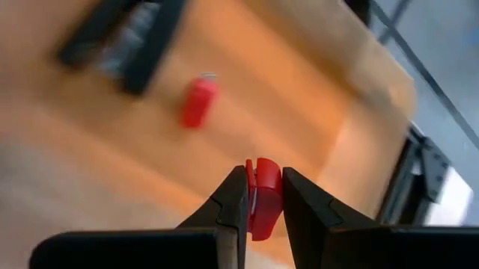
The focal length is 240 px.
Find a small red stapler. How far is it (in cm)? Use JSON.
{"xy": [261, 196], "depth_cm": 9.2}
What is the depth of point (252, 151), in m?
0.223
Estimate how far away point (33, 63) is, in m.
0.156
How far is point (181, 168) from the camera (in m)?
0.196
